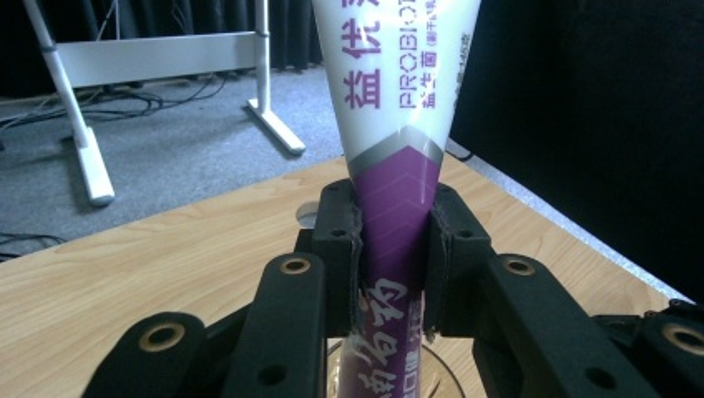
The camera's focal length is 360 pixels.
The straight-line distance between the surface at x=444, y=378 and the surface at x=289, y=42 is 89 inches.
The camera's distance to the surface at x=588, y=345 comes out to 2 inches.
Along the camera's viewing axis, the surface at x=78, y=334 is 11 inches out.
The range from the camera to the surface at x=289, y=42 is 85 inches.
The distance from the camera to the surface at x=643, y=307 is 14 inches.
